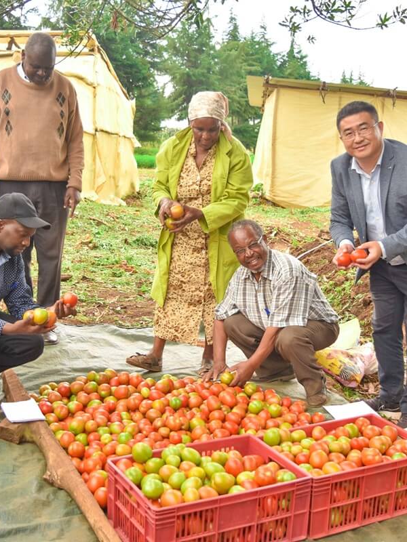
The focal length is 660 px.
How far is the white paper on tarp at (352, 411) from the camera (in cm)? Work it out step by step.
Edge pixels: (322, 407), (375, 413)
Actual size ~ 31.8 cm
Size in pixels = sqrt((375 - 322)**2 + (413 - 407)**2) = 53 px
Depth = focal length * actual size / size in pixels = 660 * 31.8 / 53 = 396.0 cm
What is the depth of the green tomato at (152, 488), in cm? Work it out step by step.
Edge pixels: (141, 488), (164, 488)
Actual size ~ 10.0 cm
Size in pixels = 164 - 141 = 23 px
Depth = focal length * actual size / size in pixels = 660 * 10.0 / 23 = 287.0 cm
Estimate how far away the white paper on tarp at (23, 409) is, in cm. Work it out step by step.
Edge pixels: (0, 405), (45, 418)
Actual size ~ 27.9 cm
Size in pixels = sqrt((45 - 0)**2 + (418 - 405)**2) = 47 px
Depth = focal length * actual size / size in pixels = 660 * 27.9 / 47 = 391.8 cm
